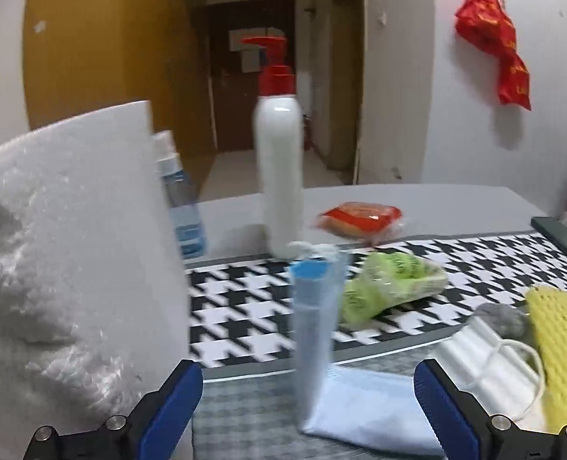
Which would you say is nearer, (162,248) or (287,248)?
(162,248)

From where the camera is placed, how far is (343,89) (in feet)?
8.031

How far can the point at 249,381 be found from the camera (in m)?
0.165

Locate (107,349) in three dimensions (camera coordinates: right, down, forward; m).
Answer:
(-0.066, 0.040, 0.086)

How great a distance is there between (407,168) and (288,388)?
1.443m

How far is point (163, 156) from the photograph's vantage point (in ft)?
0.808

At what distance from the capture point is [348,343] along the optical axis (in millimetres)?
186

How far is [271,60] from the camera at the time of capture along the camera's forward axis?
0.214m

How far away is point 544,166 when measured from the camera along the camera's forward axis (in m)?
1.244

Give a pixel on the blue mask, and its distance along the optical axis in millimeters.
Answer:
[352, 406], 135 millimeters

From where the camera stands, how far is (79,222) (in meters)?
0.087

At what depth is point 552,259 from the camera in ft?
0.833

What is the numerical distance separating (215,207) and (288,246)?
168 millimetres

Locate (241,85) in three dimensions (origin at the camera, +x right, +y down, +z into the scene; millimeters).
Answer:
(-548, -1833, 3318)

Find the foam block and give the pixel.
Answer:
[35, 283]

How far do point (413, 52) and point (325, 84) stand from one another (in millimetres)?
1659

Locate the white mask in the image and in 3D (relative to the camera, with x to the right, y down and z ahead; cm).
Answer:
[484,363], at (11.6, 7.3, 12.5)

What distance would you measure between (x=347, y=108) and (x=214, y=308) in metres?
2.686

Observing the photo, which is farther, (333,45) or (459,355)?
(333,45)
